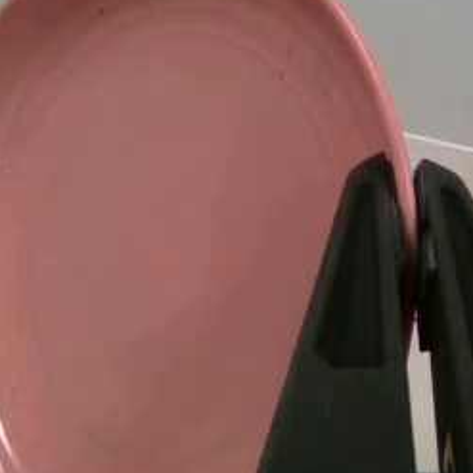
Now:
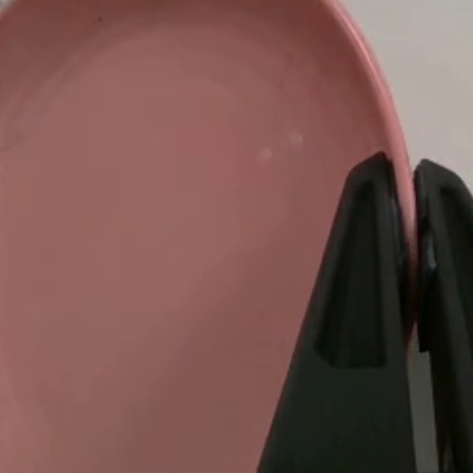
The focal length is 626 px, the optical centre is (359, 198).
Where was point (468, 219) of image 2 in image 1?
on the gripper
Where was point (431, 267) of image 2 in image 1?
on the gripper
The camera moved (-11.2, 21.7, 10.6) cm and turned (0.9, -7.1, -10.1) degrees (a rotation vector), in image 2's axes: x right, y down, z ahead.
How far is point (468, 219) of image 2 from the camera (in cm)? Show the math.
Match in image 1: it moves with the camera, so can't triangulate
Depth: about 10.5 cm
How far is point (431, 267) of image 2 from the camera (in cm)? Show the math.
Match in image 1: it moves with the camera, so can't triangulate
Depth: about 10.0 cm
